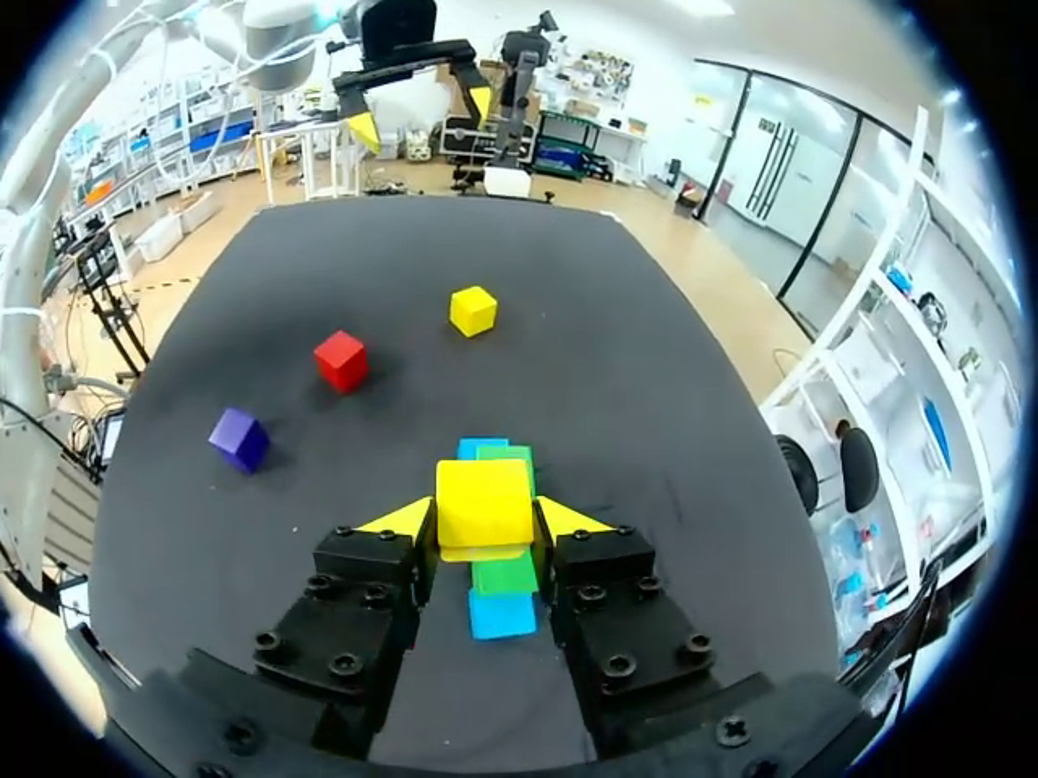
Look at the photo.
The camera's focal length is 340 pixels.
- Which half of the photo could you skip when looking for the purple cube at column 244, row 441, right or left?
- right
- Which way should the gripper drift, right or left, to steer clear of the red cube at column 341, row 357?
- right
- Would moving the red cube at column 341, row 357 leftward in the camera view bring it horizontally closer to the green cube at column 510, row 576?
- no
- Moving from the green cube at column 510, row 576 to the purple cube at column 244, row 441, does the horizontal pixel coordinate increase?
- no
